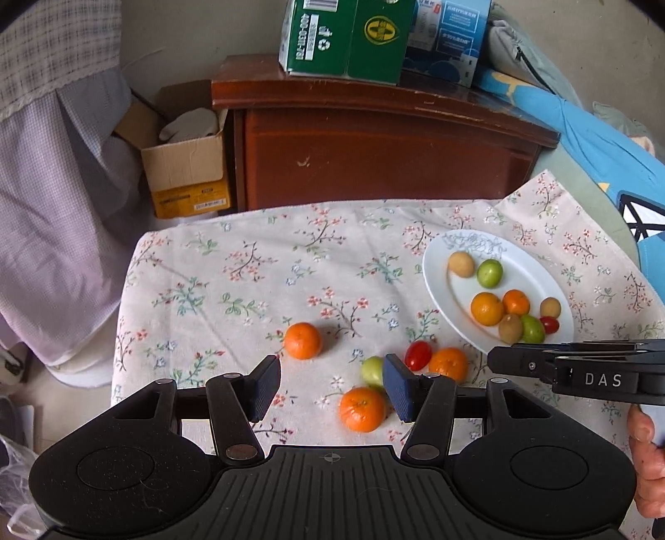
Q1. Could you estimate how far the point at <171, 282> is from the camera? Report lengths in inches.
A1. I'd estimate 11 inches.

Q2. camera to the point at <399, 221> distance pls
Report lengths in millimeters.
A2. About 371 millimeters.

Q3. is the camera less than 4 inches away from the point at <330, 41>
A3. nope

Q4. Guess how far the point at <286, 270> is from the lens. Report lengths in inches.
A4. Around 12 inches.

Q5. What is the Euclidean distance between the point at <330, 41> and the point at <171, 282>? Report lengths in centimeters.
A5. Just about 28 centimeters.

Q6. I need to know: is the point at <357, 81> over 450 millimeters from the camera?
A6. nope

